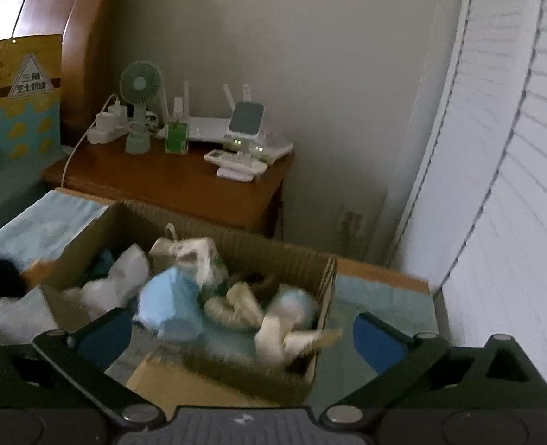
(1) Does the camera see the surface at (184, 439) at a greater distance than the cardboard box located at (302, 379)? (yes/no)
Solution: No.
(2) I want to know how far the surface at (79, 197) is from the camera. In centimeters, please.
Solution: About 44.8 centimeters.
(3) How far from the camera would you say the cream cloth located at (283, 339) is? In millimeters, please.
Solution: About 237 millimeters.
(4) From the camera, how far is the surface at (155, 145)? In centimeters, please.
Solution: About 77.8 centimeters.
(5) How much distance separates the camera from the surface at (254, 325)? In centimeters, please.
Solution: About 25.9 centimeters.
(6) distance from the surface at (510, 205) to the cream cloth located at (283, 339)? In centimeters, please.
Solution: About 26.4 centimeters.
